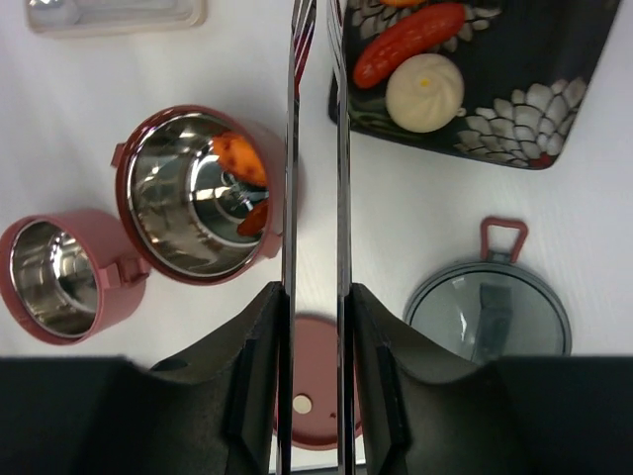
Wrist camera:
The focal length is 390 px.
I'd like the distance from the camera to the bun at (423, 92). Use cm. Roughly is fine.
I'd estimate 29 cm.

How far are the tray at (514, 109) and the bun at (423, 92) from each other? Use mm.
About 79 mm, straight-line.

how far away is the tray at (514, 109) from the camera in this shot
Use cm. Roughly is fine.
31 cm, roughly.

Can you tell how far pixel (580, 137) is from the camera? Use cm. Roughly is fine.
31 cm.

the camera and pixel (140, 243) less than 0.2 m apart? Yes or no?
No.

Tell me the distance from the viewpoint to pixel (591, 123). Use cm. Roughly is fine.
The depth is 30 cm.

